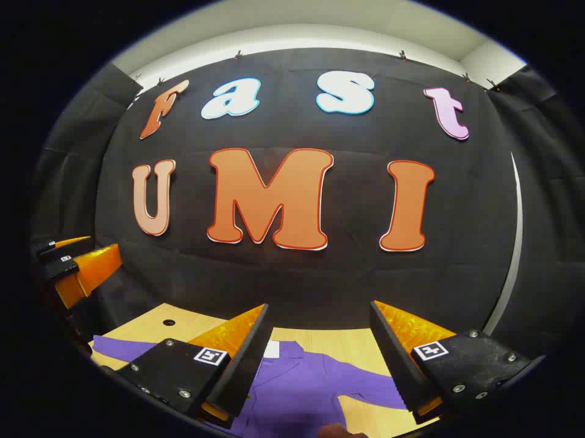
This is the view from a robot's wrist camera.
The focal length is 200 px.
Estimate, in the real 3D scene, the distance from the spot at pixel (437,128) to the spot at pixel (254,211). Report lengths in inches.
~25.9 inches
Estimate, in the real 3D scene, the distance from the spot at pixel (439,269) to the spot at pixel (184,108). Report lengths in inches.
~44.1 inches
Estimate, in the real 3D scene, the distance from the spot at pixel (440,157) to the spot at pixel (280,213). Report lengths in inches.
~21.0 inches
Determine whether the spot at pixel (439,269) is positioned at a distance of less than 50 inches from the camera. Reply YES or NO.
YES
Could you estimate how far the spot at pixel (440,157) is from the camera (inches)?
~18.1 inches
